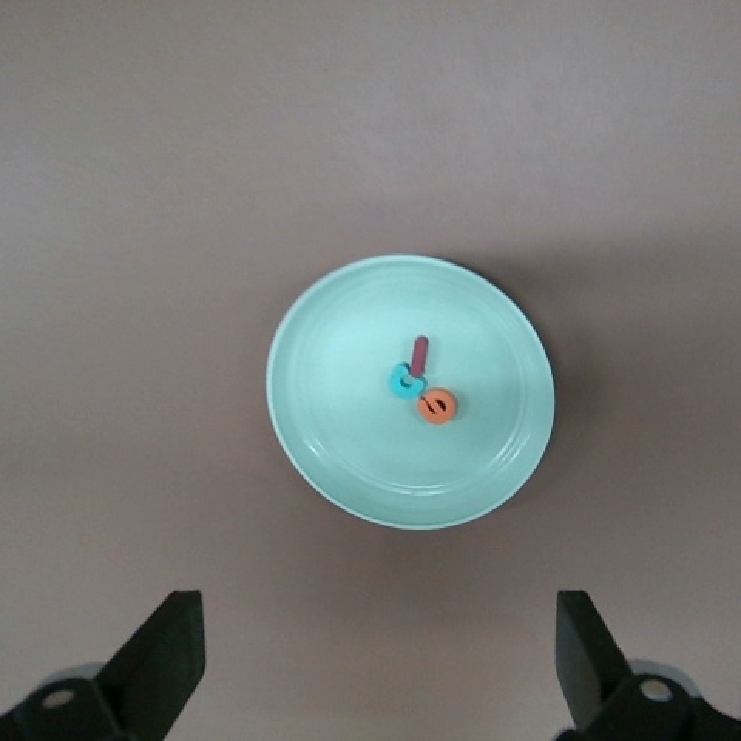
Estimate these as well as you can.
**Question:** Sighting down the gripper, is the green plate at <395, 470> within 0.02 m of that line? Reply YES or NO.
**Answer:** NO

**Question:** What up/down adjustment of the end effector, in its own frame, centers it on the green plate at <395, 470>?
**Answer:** Down: 30 mm

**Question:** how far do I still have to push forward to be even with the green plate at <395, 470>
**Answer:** About 272 mm

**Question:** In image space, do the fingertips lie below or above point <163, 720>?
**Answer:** Above

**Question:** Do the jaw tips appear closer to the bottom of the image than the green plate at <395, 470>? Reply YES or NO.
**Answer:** YES

